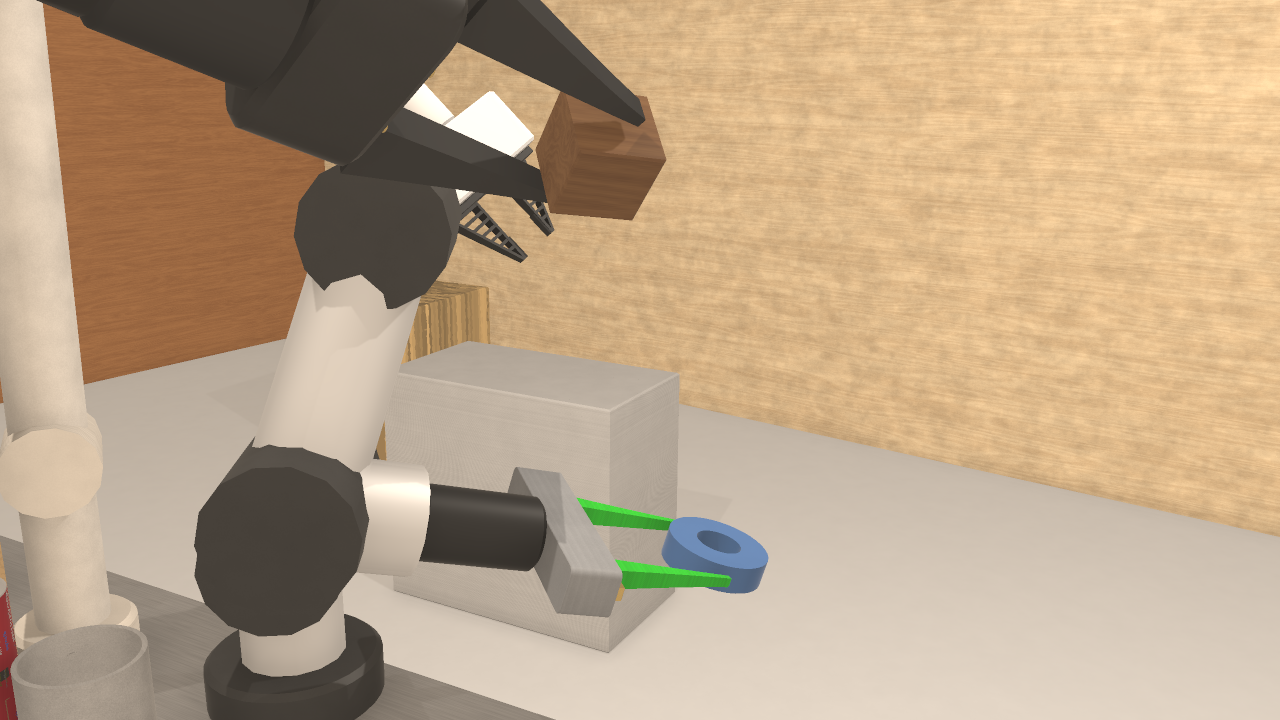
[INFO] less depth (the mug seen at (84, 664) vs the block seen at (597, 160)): The block
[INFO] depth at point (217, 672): 71 cm
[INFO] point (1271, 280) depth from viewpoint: 286 cm
